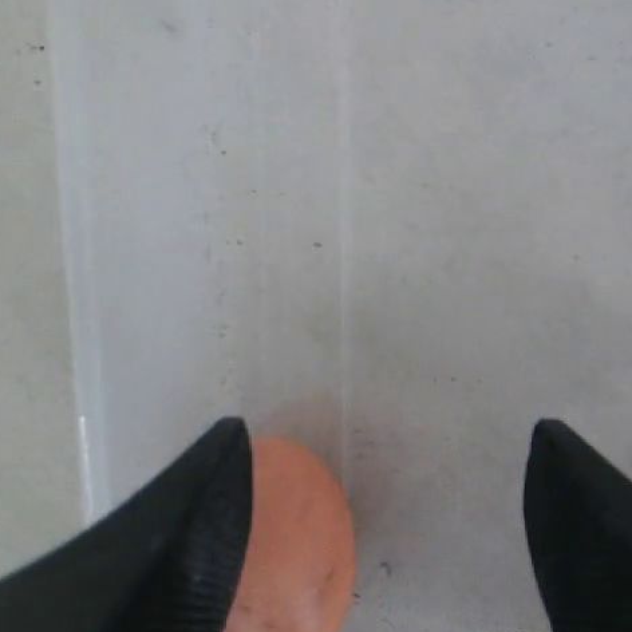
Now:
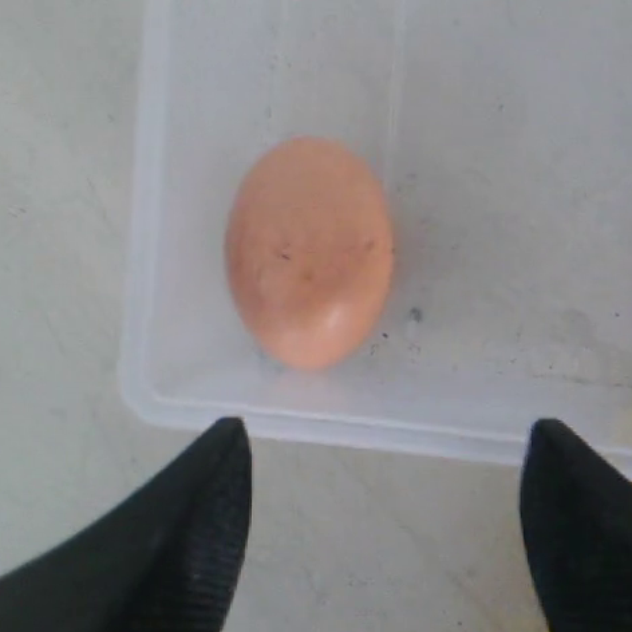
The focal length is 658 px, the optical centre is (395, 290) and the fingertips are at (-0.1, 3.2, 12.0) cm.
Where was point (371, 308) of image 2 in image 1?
[336, 625]
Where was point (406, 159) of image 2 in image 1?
[363, 428]
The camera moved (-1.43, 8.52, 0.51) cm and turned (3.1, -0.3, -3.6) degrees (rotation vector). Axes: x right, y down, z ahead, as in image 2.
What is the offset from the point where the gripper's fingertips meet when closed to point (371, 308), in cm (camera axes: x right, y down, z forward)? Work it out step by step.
In image 1: (336, 625)
Lens distortion: small
With the camera's turn undone = (336, 625) rotated by (-3.1, 0.3, 3.6) degrees = (315, 666)
Shift in y = 666 - 308 = 358 px
Pixels from centre = 666 - 290 = 376 px
Depth = (focal length * move down - pixels from centre * move ahead) / shift = (658 * 8.52 - 376 * 0.51) / 358 = (5606.16 - 191.76) / 358 = 5414.4 / 358 = 15.1 cm
Right of the camera = (x - centre x) * depth / focal length = (371 - 395) * 15.1 / 658 = -0.6 cm
Down from the camera = (y - centre y) * depth / focal length = (308 - 290) * 15.1 / 658 = 0.4 cm
From the fingertips = (right, down, depth) - fingertips = (-0.6, 0.4, 15.1) - (-0.1, 3.2, 12.0) = (-0.5, -2.8, 3.1) cm
Between the fingers? no
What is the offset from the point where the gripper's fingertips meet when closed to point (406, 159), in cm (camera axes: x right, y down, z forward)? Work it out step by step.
In image 1: (363, 428)
Lens distortion: small
With the camera's turn undone = (363, 428) rotated by (-3.1, 0.3, 3.6) degrees = (356, 463)
Shift in y = 463 - 159 = 304 px
Pixels from centre = 463 - 290 = 173 px
Depth = (focal length * move down - pixels from centre * move ahead) / shift = (658 * 8.52 - 173 * 0.51) / 304 = (5606.16 - 88.23) / 304 = 5517.93 / 304 = 18.2 cm
Right of the camera = (x - centre x) * depth / focal length = (406 - 395) * 18.2 / 658 = 0.3 cm
Down from the camera = (y - centre y) * depth / focal length = (159 - 290) * 18.2 / 658 = -3.6 cm
From the fingertips = (right, down, depth) - fingertips = (0.3, -3.6, 18.2) - (-0.1, 3.2, 12.0) = (0.4, -6.8, 6.2) cm
Between the fingers? no
